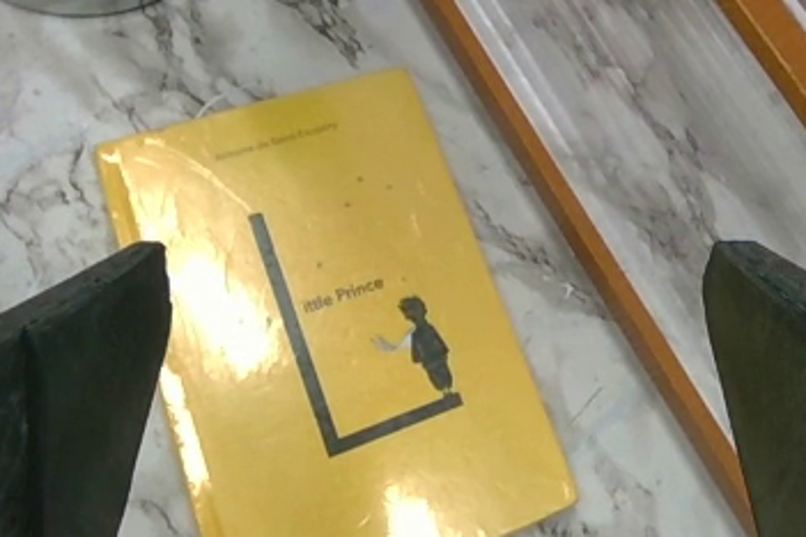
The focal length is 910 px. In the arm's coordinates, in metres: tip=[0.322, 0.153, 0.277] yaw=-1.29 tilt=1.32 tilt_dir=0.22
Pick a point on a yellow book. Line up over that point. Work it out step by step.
Yellow book: at (341, 375)
Spot straight below the gripper: (328, 440)
Error right in the image ≈ 0.004 m
Error up in the image ≈ 0.027 m
Image right, in the arm's axes = (cos(yaw), sin(yaw)) = (cos(-1.29), sin(-1.29)) = (0.277, -0.961)
Image up, in the arm's axes = (-sin(yaw), cos(yaw)) = (0.961, 0.277)
Move = error right × image right + error up × image up = 0.004 × (0.277, -0.961) + 0.027 × (0.961, 0.277) = (0.027, 0.004) m
New position = tip + move = (0.322, 0.153) + (0.027, 0.004) = (0.349, 0.157) m
Length of the move = √(0.027² + 0.004²) = 0.027 m
Already lined up (within 0.02 m)? 0.027 ≥ 0.02, so no
